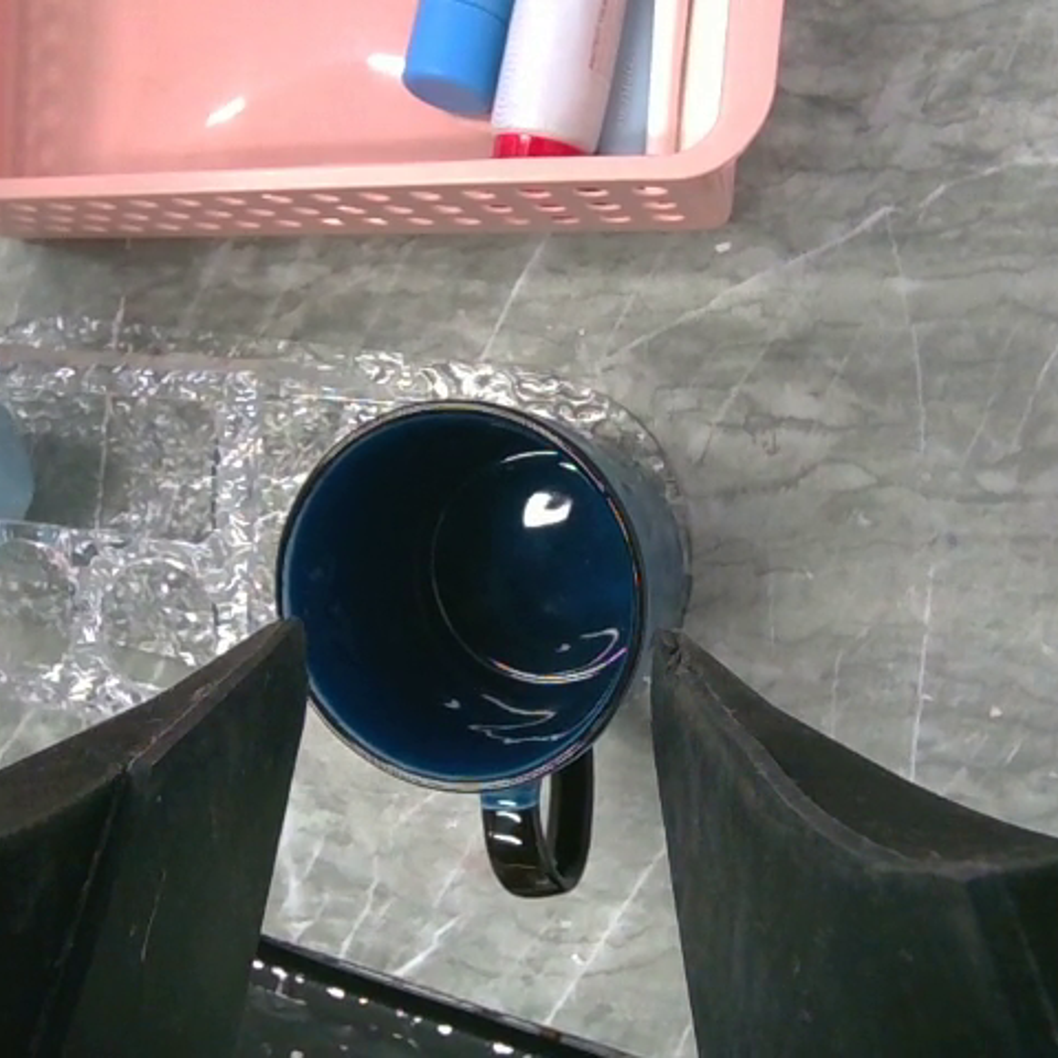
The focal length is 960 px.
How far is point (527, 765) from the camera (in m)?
0.212
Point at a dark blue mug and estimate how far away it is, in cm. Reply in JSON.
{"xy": [481, 556], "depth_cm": 29.5}
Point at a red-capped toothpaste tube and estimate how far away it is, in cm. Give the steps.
Location: (547, 89)
Edges: (500, 67), (609, 87)
Apparent size = √((609 - 500)² + (87 - 67)²) = 111 px
Actual size ≈ 3.1 cm
Depth = focal length × actual size / apparent size = 960 × 3.1 / 111 = 26.8 cm
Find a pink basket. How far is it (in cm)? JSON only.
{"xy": [14, 120], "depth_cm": 35.3}
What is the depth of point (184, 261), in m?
0.337
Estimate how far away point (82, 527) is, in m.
0.252
